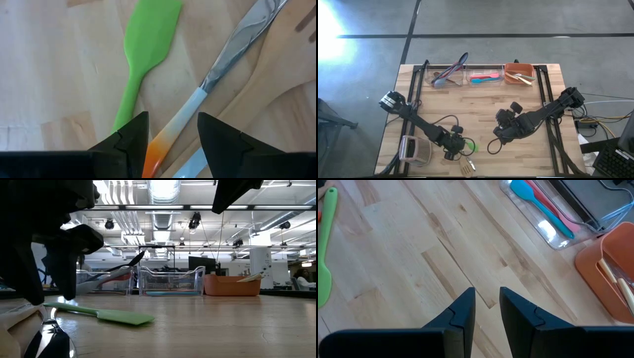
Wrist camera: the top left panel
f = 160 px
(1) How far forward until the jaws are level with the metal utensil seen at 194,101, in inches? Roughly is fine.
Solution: 1 inch.
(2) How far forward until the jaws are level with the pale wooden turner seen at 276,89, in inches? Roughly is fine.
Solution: 1 inch.
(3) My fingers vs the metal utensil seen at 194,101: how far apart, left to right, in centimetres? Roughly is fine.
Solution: Right: 2 centimetres.
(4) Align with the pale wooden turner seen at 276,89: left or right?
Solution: Right.
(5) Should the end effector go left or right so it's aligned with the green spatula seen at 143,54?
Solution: Left.
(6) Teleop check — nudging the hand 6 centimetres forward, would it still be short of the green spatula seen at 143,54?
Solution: No.
